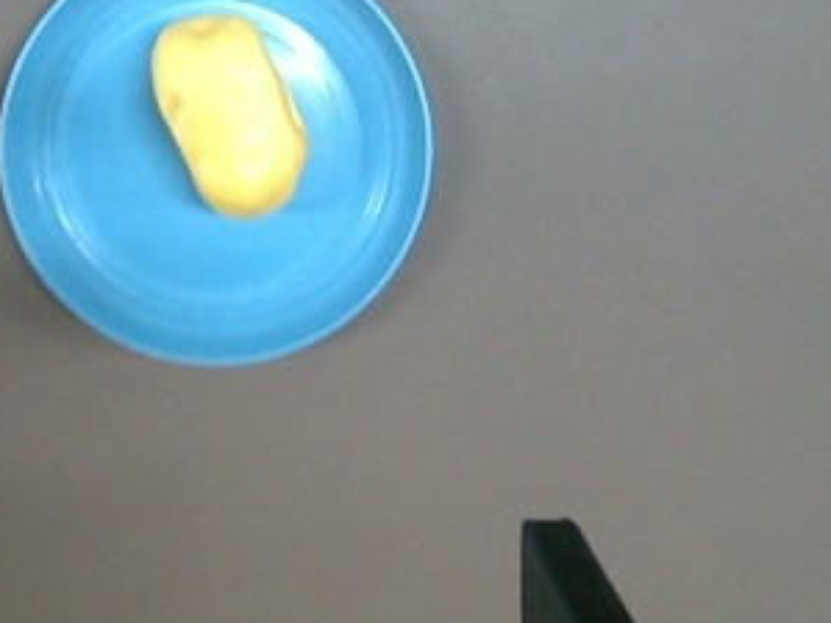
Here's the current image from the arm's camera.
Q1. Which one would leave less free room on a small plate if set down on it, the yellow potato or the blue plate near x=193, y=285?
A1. the blue plate

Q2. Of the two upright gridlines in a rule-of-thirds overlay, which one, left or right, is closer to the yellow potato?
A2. left

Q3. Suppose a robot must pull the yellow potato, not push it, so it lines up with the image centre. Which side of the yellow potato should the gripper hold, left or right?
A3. right

